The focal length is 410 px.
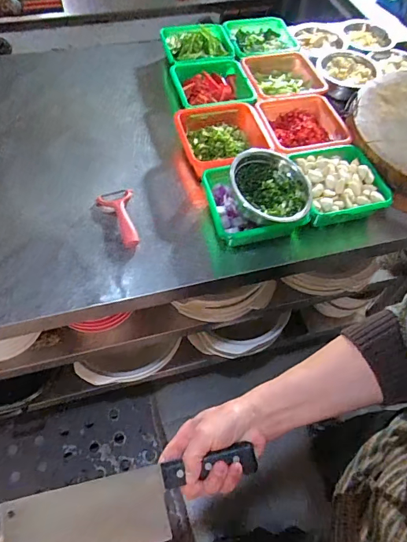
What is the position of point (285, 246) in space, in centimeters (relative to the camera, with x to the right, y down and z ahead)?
(15.7, -4.7, 77.0)

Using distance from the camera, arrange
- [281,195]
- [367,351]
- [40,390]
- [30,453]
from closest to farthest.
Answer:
[367,351] → [281,195] → [40,390] → [30,453]

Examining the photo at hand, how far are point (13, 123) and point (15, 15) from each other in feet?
2.813

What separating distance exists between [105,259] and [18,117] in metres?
0.470

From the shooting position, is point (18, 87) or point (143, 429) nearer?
point (18, 87)

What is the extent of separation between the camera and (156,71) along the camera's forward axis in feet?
3.473

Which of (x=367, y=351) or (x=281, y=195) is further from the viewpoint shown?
(x=281, y=195)

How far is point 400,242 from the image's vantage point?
78.9cm

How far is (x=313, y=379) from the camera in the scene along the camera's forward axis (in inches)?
17.56

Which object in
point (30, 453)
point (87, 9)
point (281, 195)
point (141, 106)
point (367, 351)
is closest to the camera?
point (367, 351)

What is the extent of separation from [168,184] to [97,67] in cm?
42.1

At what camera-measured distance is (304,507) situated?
3.594ft

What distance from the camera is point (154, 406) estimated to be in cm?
132.2

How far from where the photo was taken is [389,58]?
3.509 feet

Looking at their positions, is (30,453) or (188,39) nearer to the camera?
(188,39)

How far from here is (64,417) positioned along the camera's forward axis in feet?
4.260

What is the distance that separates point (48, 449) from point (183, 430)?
0.975 m

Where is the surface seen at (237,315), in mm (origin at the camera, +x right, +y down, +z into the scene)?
(80, 105, 958)

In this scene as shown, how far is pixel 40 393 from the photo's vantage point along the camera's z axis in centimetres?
111.8

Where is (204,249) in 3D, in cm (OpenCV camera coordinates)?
(0.2, -4.1, 76.0)

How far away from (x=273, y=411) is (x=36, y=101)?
89.4 centimetres

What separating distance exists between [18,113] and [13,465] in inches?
38.16

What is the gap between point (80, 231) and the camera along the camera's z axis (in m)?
0.770
